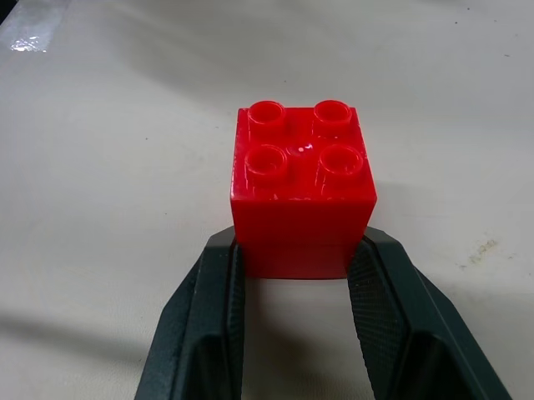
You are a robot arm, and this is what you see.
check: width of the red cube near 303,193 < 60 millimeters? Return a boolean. True
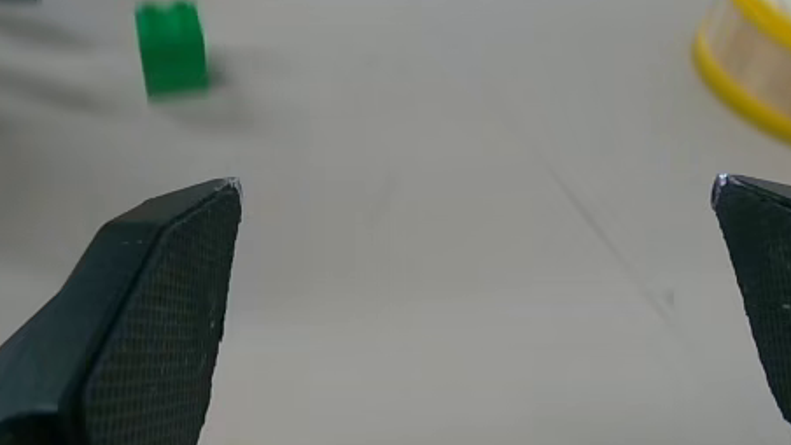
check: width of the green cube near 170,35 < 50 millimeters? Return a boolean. True
